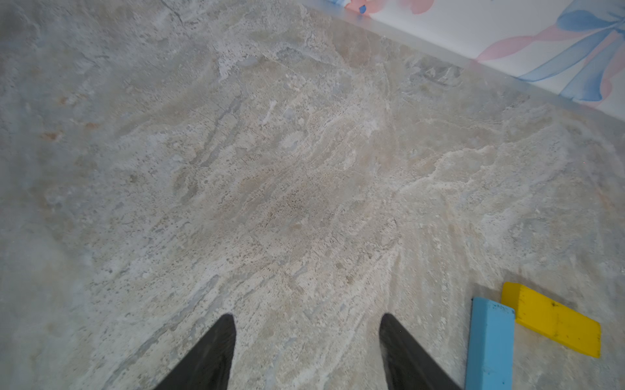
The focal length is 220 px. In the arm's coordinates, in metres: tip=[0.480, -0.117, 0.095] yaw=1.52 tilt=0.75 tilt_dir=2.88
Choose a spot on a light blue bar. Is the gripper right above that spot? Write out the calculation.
Light blue bar: at (491, 337)
Going straight down, the gripper lands at: (288, 295)
Gap right in the picture: about 0.168 m
Gap up in the picture: about -0.033 m
Picture right, in the arm's axes = (cos(yaw), sin(yaw)) = (cos(1.52), sin(1.52)) = (0.051, 0.999)
Picture up, in the arm's axes = (-sin(yaw), cos(yaw)) = (-0.999, 0.051)
Move = gap right * picture right + gap up * picture up = 0.168 * (0.051, 0.999) + (-0.033) * (-0.999, 0.051) = (0.042, 0.166) m
New position = tip + move = (0.480, -0.117) + (0.042, 0.166) = (0.522, 0.049) m
Length of the move = sqrt(0.042^2 + 0.166^2) = 0.171 m
Lined up (within 0.02 m)? 0.171 >= 0.02, so no
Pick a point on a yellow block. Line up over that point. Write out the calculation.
Yellow block: at (545, 316)
Going straight down, the gripper lands at: (288, 295)
Gap right in the picture: about 0.228 m
Gap up in the picture: about -0.019 m
Picture right, in the arm's axes = (cos(yaw), sin(yaw)) = (cos(1.52), sin(1.52)) = (0.051, 0.999)
Picture up, in the arm's axes = (-sin(yaw), cos(yaw)) = (-0.999, 0.051)
Move = gap right * picture right + gap up * picture up = 0.228 * (0.051, 0.999) + (-0.019) * (-0.999, 0.051) = (0.031, 0.227) m
New position = tip + move = (0.480, -0.117) + (0.031, 0.227) = (0.511, 0.110) m
Length of the move = sqrt(0.031^2 + 0.227^2) = 0.229 m
Already lined up (within 0.02 m)? 0.229 >= 0.02, so no
